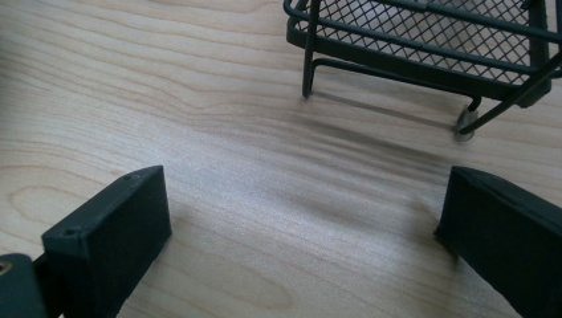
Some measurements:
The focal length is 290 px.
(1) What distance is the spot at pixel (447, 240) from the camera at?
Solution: The spot at pixel (447, 240) sits about 93 mm away.
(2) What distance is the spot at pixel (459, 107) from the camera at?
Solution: The spot at pixel (459, 107) sits about 119 mm away.
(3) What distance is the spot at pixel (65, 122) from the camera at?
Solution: The spot at pixel (65, 122) sits about 117 mm away.
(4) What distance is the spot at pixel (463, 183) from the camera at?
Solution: The spot at pixel (463, 183) sits about 76 mm away.
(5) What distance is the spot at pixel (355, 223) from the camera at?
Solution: The spot at pixel (355, 223) sits about 98 mm away.
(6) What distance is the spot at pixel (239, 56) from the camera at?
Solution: The spot at pixel (239, 56) sits about 133 mm away.
